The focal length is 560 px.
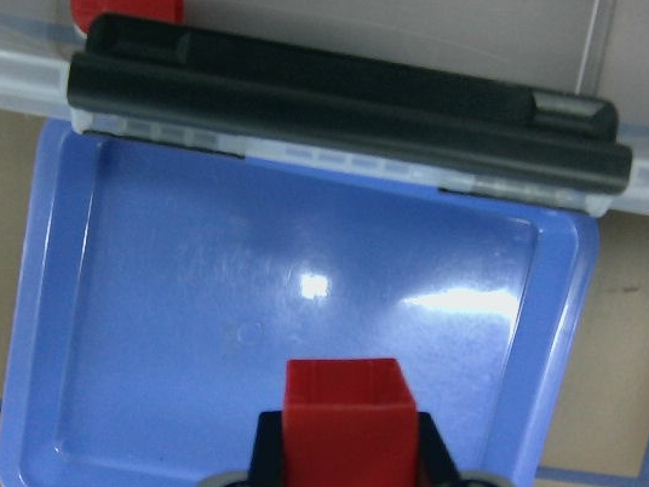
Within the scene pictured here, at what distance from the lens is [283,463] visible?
0.13 metres

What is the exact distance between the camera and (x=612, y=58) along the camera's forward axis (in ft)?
1.16

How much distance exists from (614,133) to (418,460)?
0.13m

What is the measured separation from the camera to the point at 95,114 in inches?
6.78

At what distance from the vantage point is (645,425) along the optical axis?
1.304 feet

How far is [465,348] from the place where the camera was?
37.7 cm

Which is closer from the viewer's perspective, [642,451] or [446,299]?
[446,299]

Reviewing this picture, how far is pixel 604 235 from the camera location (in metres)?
0.37

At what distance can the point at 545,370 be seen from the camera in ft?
1.17

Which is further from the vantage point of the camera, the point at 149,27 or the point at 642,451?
the point at 642,451

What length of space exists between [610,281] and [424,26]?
208 mm

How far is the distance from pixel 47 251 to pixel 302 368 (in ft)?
0.77

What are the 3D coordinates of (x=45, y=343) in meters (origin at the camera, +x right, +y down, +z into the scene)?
(-0.171, 0.061, 0.339)

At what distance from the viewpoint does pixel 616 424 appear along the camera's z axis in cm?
39.5

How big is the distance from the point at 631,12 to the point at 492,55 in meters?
0.09

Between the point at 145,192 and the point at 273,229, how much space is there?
8.2 cm

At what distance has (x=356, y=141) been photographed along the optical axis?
17.6 cm

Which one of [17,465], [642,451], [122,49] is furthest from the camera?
[642,451]

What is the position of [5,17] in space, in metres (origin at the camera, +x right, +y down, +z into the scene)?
(-0.187, -0.132, 0.321)

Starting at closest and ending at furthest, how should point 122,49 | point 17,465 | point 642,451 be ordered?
point 122,49, point 17,465, point 642,451

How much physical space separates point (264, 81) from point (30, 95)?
74 mm

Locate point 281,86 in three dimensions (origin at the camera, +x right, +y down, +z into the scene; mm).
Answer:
(-13, -49, 174)
